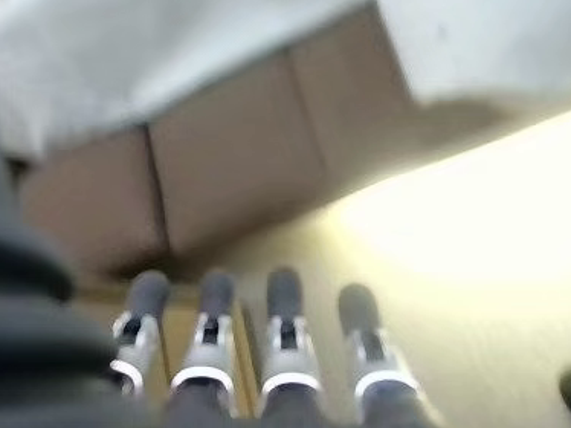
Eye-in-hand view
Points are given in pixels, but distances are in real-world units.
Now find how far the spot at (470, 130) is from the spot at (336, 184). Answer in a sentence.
From the spot at (336, 184) to the spot at (470, 130) it is 4.4 in.
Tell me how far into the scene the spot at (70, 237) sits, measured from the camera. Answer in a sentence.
In camera coordinates, the spot at (70, 237) has a depth of 20.9 in.
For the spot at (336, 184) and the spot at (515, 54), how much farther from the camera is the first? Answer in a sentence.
The offset in depth of the spot at (336, 184) relative to the spot at (515, 54) is 2.6 in.
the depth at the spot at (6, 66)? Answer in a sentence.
The z-distance from the camera to the spot at (6, 66) is 18.1 in.
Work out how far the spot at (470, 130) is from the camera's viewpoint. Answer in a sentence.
Along the camera's viewing axis, the spot at (470, 130) is 16.1 in out.
